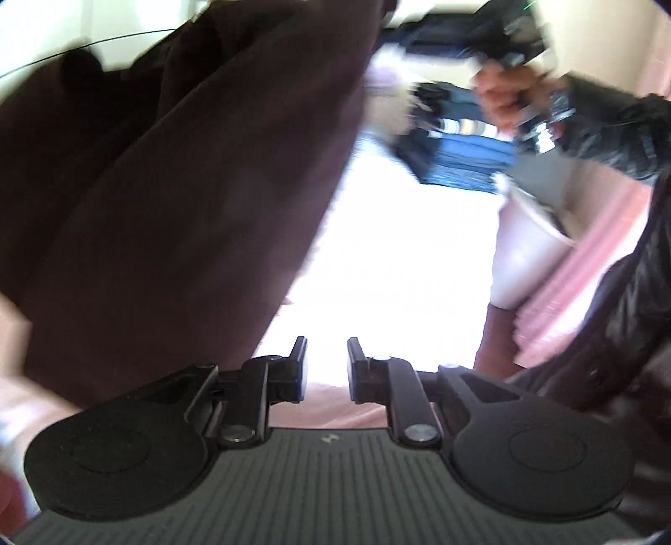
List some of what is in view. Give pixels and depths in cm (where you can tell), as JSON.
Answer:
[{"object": "pale pink bed", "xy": [587, 260], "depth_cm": 85.8}, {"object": "dark maroon garment", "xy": [176, 201]}]

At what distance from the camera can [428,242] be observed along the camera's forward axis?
67.4 centimetres

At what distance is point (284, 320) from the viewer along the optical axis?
43.5 cm

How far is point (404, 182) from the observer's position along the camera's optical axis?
0.864 meters

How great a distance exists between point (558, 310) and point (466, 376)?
4.253 ft

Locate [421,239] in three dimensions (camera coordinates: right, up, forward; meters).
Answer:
(0.195, 0.080, 0.674)

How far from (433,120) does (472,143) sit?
0.142 meters

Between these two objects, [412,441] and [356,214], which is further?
[356,214]

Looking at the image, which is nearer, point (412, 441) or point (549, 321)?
point (412, 441)

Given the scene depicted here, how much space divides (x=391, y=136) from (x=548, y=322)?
102.0 cm

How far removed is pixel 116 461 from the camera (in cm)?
4.3

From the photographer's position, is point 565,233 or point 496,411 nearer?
point 496,411

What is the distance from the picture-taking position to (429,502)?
41 millimetres

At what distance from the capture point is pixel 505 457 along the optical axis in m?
0.048

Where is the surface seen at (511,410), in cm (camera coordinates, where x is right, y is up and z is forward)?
(4.3, -3.3, 6.2)

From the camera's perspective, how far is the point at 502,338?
1.387 meters

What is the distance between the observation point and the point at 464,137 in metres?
0.835

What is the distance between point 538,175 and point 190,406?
5.551 feet
